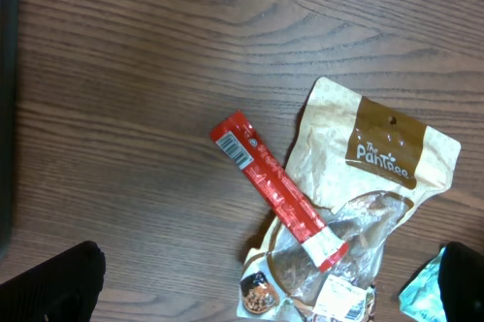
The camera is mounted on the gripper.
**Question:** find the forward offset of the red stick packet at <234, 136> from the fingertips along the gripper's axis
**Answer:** about 17.7 cm

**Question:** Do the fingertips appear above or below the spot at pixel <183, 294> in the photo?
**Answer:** above

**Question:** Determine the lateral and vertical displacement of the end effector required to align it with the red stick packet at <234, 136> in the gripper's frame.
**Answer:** left 2.8 cm, down 3.7 cm

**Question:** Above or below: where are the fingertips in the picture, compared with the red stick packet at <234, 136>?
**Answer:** below

